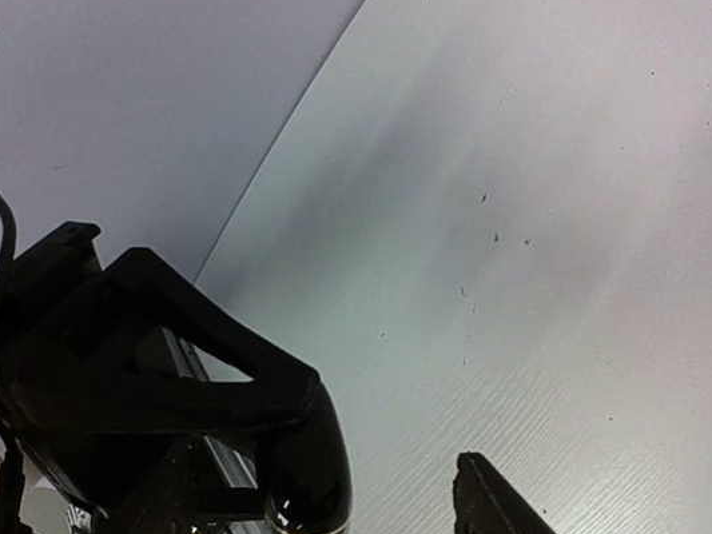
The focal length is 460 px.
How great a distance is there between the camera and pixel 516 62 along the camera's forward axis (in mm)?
352

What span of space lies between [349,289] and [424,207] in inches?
3.97

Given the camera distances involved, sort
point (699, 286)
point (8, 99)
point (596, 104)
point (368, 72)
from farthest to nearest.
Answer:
point (368, 72) > point (8, 99) > point (596, 104) > point (699, 286)

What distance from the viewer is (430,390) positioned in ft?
1.126

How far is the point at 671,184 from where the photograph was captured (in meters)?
0.257

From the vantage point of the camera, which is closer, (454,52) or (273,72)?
(454,52)

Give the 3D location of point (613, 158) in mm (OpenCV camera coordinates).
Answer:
(185, -75, 287)

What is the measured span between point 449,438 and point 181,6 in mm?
467

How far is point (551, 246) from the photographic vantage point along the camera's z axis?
0.307 m

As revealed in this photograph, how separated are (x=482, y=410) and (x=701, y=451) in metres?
0.158

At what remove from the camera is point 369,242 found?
41.5cm

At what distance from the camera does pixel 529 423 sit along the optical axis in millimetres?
289

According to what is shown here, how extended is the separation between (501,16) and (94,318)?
16.10 inches

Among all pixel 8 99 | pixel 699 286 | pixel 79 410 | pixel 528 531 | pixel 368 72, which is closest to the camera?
pixel 528 531

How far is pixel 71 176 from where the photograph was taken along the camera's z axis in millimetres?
418

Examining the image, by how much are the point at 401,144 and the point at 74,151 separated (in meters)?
0.336

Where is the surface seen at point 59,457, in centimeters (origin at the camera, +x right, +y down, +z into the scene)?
(-9.1, 6.0, 11.3)

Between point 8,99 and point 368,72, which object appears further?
point 368,72

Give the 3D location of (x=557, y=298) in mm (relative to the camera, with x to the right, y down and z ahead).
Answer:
(139, 22, 297)

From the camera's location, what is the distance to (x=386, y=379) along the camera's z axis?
0.370 metres

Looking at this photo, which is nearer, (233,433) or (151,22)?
(233,433)

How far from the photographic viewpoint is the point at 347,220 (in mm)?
438

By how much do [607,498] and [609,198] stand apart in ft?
0.657
